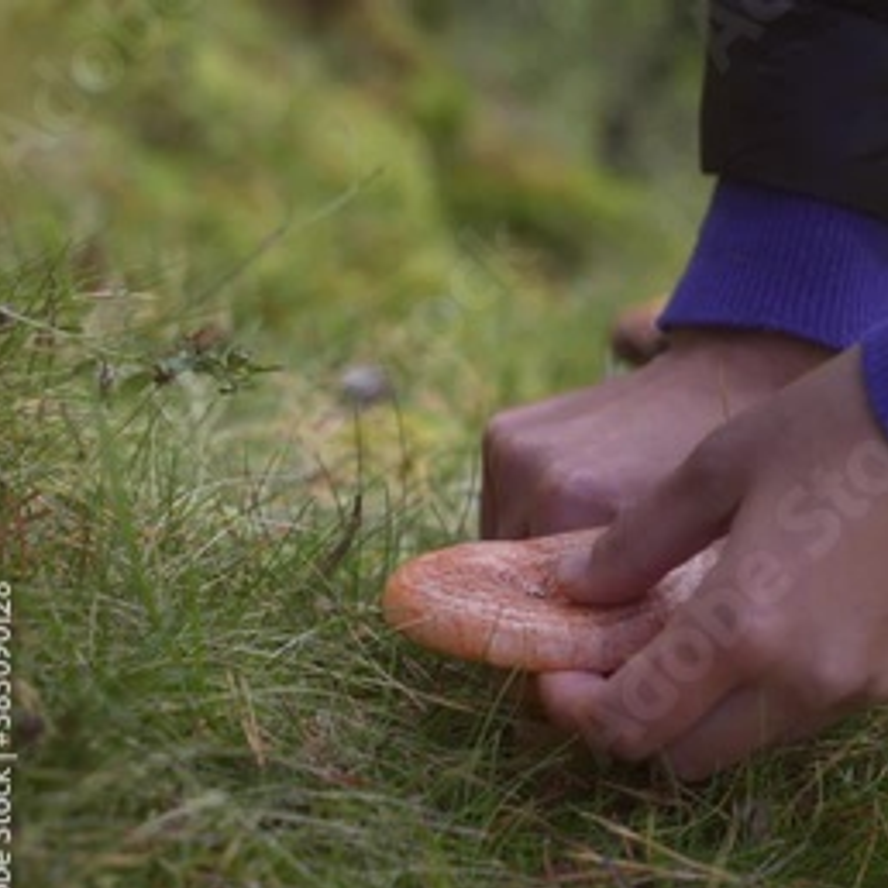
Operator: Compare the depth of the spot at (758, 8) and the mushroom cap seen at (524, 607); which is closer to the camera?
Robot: The mushroom cap seen at (524, 607).
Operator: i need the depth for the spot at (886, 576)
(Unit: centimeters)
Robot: 66.8 cm.
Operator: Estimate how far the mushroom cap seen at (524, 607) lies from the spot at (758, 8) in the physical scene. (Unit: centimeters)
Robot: 26.4 cm.
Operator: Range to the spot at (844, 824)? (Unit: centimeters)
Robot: 72.6 cm.
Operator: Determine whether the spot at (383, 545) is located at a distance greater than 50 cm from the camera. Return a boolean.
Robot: True
